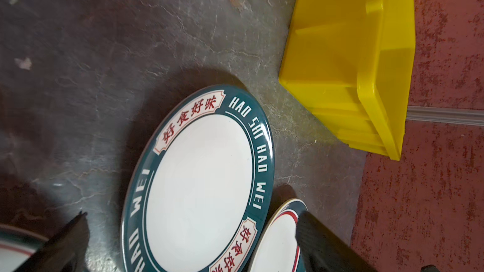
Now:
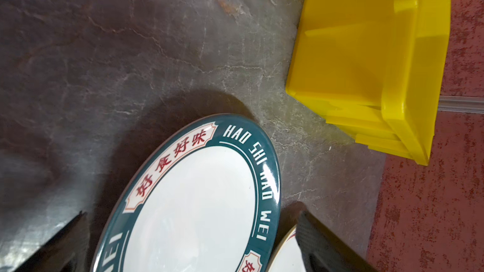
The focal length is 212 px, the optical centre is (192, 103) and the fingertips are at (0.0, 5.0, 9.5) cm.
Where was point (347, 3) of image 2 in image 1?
[329, 7]
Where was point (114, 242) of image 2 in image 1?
[144, 175]
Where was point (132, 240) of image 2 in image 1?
[156, 180]
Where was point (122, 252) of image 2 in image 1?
[148, 187]
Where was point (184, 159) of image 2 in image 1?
[198, 120]
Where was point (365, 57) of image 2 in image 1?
[343, 49]
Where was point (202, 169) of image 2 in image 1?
[211, 134]
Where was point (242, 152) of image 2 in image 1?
[243, 125]
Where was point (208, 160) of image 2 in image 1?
[215, 126]
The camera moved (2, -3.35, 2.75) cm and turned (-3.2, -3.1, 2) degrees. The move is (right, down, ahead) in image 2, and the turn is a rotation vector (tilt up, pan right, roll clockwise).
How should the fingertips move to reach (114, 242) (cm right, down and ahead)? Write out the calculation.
Match in image 1: (144, 175)
Lens distortion: small
With the camera's turn undone = (144, 175) rotated by (3.2, 3.1, -2) degrees = (159, 163)
Disparity in y = 163 - 242 = -79 px
Pixels from centre = 163 - 103 = 60 px
Depth = (focal length * move down - pixels from centre * move ahead) / disparity = (212 * (-3.35) - 60 * 2.75) / (-79) = (-710.2 - 165) / (-79) = -875.2 / (-79) = 11.1 cm
Right of the camera: about -4.1 cm
Down from the camera: about 6.8 cm
Offset = (right, down, depth) - fingertips = (-4.1, 6.8, 11.1) - (0.0, 5.0, 9.5) = (-4.1, 1.8, 1.6) cm
Would the fingertips close on that exact spot? no
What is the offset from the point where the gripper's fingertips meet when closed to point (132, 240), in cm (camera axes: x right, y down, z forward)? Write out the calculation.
Match in image 1: (156, 180)
Lens distortion: small
With the camera's turn undone = (156, 180) rotated by (3.2, 3.1, -2) degrees = (171, 167)
Disparity in y = 167 - 240 = -73 px
Pixels from centre = 167 - 103 = 64 px
Depth = (focal length * move down - pixels from centre * move ahead) / disparity = (212 * (-3.35) - 64 * 2.75) / (-73) = (-710.2 - 176) / (-73) = -886.2 / (-73) = 12.1 cm
Right of the camera: about -3.4 cm
Down from the camera: about 7.3 cm
Offset = (right, down, depth) - fingertips = (-3.4, 7.3, 12.1) - (0.0, 5.0, 9.5) = (-3.4, 2.3, 2.6) cm
Would the fingertips close on that exact spot? no
